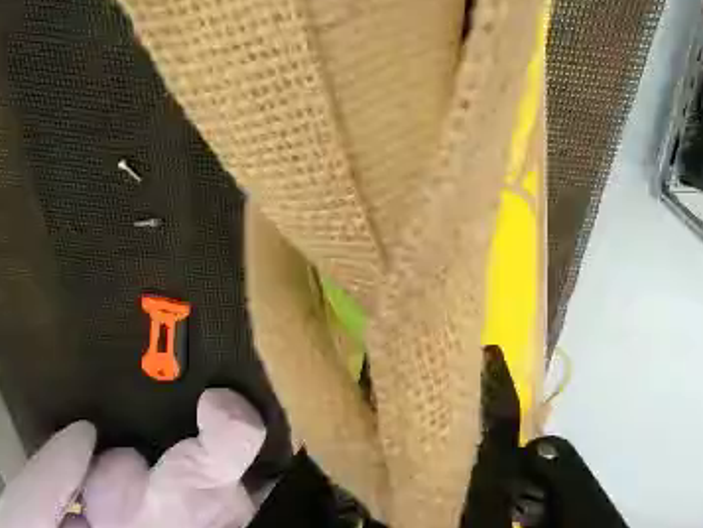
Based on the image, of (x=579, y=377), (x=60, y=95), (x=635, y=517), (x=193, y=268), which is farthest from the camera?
(x=635, y=517)

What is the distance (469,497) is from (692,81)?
0.996 meters

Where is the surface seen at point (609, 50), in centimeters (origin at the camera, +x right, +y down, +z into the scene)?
(19.6, -16.4, 32.7)

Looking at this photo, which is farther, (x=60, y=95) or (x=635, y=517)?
(x=635, y=517)

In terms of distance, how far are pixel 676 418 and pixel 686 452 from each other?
0.523 ft

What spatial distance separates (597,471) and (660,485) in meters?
0.230

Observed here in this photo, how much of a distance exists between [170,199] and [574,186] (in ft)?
1.172

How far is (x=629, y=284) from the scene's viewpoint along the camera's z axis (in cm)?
109.9

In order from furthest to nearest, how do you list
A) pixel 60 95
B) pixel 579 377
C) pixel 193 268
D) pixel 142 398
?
1. pixel 579 377
2. pixel 142 398
3. pixel 193 268
4. pixel 60 95

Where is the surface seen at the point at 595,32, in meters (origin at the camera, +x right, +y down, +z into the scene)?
(0.183, -0.175, 0.323)

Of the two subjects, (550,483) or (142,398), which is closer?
(550,483)

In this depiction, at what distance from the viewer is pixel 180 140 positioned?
426 mm

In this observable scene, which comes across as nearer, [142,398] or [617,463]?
[142,398]

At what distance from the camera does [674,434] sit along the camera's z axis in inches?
51.33

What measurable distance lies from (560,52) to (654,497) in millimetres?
1699

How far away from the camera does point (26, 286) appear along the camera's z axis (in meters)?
0.533

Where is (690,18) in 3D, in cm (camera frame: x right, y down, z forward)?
(65.8, -48.2, 80.3)

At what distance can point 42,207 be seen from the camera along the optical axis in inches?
18.98

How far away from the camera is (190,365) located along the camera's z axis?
55.0 centimetres

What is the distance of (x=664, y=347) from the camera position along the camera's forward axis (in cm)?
116.6

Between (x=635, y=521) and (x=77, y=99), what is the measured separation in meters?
1.926

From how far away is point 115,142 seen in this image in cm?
43.7

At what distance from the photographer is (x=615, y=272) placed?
1091 millimetres
